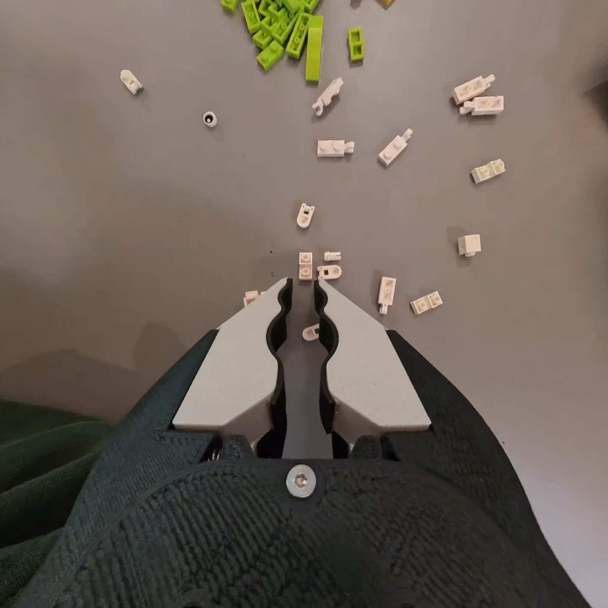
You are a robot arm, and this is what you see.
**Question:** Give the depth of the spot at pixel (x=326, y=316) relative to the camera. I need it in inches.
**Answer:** That's 4.0 in.

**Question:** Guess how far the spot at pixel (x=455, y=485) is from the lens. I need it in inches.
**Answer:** Depth: 2.1 in.

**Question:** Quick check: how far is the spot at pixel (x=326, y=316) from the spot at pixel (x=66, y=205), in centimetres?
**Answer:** Around 19.2 cm.

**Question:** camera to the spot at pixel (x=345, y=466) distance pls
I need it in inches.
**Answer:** Roughly 2.1 in from the viewpoint.

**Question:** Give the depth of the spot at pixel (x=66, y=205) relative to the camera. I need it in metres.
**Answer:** 0.169 m.

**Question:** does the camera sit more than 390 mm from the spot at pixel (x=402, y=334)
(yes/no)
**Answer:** no

